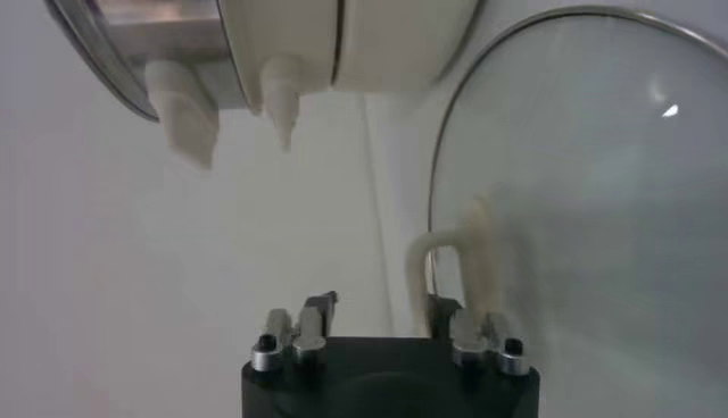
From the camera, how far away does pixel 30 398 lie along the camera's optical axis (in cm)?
50.5

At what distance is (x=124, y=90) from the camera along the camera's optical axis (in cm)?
20.5

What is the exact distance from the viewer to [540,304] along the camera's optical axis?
0.733 feet

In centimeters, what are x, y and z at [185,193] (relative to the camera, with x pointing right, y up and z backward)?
(-25.8, 2.4, -53.5)

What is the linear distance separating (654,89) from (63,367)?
0.695 meters

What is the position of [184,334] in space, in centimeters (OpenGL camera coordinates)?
(-25.9, -17.7, -53.1)

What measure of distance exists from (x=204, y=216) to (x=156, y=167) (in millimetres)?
96

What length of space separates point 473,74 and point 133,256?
20.05 inches

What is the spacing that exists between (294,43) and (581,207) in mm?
170

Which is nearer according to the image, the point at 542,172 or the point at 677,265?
the point at 677,265

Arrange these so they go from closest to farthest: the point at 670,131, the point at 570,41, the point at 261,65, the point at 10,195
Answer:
the point at 670,131 < the point at 570,41 < the point at 261,65 < the point at 10,195

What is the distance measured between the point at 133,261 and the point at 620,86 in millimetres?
584

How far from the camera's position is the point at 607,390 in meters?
0.182

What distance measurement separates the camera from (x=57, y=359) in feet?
1.672

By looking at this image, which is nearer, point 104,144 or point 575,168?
point 575,168

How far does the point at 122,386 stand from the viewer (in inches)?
20.44

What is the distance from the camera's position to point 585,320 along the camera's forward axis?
190 mm

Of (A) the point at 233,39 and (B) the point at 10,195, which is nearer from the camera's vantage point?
(A) the point at 233,39

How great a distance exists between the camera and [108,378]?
0.517 meters

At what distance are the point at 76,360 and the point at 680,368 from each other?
2.154ft

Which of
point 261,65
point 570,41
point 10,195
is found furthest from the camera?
point 10,195

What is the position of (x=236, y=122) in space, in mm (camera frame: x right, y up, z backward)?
(-190, 129, -546)

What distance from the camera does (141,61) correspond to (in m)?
0.186
